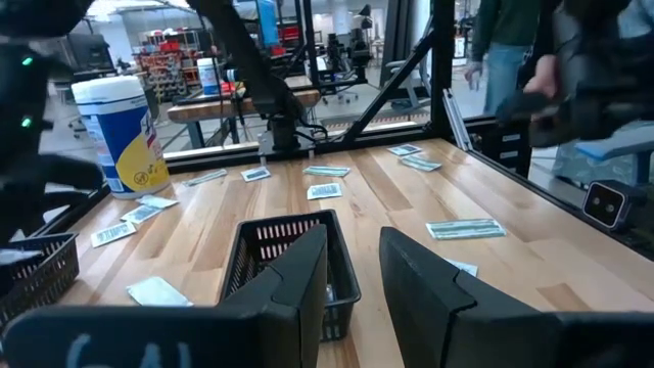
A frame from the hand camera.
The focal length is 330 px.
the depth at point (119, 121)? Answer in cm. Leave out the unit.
56.2
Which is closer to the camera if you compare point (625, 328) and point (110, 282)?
point (625, 328)
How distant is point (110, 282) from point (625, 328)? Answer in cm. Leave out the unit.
47.3
